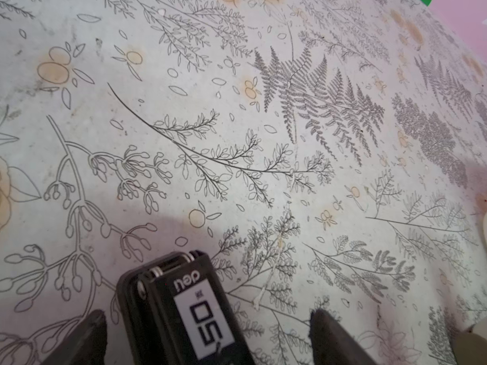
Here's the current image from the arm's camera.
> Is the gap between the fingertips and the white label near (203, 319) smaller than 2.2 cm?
Yes
